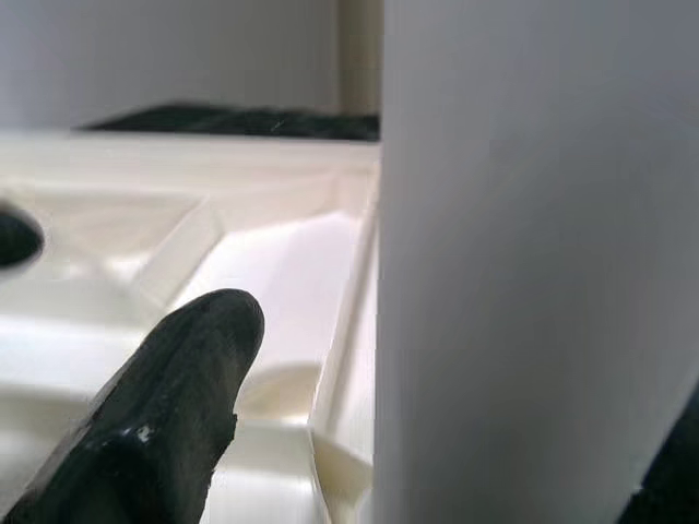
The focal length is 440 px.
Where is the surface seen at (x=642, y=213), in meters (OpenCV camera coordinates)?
(0.029, -0.004, 0.043)

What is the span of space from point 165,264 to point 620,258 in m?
0.227

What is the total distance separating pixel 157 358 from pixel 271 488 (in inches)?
2.83

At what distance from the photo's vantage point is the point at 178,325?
0.238 feet

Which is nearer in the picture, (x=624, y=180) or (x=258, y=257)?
(x=624, y=180)

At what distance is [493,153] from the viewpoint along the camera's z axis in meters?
0.041

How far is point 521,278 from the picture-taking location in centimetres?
4.8

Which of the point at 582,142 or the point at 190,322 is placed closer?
the point at 582,142

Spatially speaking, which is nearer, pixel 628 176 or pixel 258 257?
pixel 628 176

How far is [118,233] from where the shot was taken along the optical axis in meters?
0.264

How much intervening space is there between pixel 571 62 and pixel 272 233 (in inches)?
9.31

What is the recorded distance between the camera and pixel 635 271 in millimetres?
46

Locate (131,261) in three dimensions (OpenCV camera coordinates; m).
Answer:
(-0.118, 0.002, 0.240)

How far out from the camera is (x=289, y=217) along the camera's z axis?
0.275 metres

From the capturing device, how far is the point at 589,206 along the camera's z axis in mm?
45

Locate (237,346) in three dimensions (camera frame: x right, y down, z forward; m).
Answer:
(-0.020, 0.016, 0.080)

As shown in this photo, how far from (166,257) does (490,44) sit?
0.761ft

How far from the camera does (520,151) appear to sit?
1.63 inches

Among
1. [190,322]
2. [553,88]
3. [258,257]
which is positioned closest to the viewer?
[553,88]

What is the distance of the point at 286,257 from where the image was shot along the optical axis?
9.59 inches

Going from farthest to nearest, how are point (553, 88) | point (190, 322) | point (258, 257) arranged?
point (258, 257) → point (190, 322) → point (553, 88)

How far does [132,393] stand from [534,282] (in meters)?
0.053
